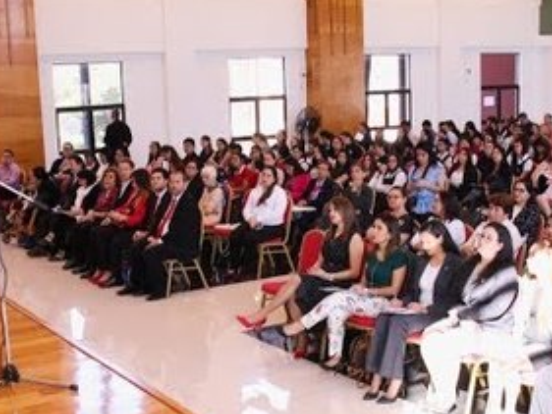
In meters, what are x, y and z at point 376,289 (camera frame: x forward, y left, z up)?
(6.16, -0.62, -0.51)

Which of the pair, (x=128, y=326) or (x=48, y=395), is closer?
(x=48, y=395)

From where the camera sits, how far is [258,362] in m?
6.38

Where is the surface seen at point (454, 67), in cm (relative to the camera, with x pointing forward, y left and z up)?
(1812, -321, 249)

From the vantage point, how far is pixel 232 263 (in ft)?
30.7

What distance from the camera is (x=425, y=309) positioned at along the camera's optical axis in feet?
18.8

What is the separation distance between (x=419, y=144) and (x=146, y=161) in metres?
4.33

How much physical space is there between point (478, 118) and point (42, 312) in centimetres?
1260

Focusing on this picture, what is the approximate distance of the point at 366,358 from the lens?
590cm

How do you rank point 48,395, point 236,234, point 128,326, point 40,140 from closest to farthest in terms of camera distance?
point 48,395 → point 128,326 → point 236,234 → point 40,140

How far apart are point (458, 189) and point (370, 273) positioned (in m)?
5.24

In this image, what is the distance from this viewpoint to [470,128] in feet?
49.4

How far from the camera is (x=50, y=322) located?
7.24 metres

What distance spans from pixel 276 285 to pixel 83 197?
362cm

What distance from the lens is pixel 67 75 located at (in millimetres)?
14575

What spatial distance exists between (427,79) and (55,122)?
691cm

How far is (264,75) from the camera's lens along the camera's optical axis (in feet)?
53.3

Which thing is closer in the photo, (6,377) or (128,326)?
(6,377)

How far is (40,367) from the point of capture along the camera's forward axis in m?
5.63

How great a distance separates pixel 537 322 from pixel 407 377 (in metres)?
1.00

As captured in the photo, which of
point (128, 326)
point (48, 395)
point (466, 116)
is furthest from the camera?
point (466, 116)

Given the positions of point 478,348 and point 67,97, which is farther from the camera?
point 67,97

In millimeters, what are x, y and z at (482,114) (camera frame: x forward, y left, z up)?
(18843, -3864, 1721)
